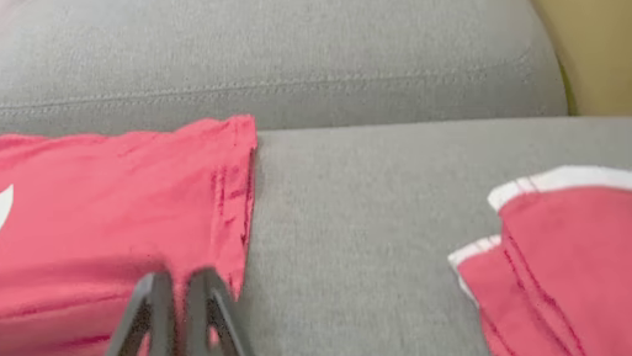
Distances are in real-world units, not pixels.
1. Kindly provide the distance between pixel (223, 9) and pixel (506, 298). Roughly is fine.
412 millimeters
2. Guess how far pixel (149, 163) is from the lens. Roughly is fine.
336 millimeters
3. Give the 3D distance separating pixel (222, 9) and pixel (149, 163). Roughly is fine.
270 millimeters
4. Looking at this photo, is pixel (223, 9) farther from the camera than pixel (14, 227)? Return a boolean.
true
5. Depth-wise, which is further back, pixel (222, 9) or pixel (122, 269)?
pixel (222, 9)
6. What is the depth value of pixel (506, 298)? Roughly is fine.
235 millimeters
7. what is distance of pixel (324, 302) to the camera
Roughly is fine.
251 millimeters
